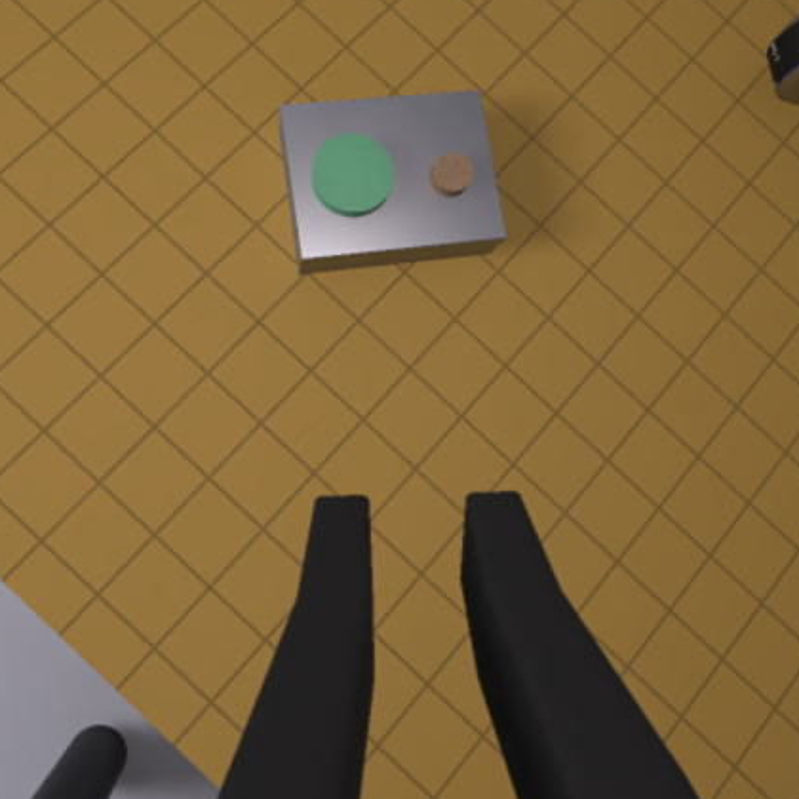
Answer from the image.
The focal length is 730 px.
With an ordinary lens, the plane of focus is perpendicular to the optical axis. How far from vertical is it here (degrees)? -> 78
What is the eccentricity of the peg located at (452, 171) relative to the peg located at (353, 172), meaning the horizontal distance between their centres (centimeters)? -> 5
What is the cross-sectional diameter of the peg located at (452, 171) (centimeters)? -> 2
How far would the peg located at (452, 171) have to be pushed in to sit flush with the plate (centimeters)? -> 1
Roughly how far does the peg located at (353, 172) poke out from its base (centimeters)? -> 1
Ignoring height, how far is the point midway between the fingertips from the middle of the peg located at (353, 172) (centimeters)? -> 17
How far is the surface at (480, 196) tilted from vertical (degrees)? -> 90
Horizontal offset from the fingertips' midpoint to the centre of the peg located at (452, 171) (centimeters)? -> 19
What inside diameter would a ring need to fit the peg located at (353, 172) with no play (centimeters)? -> 4
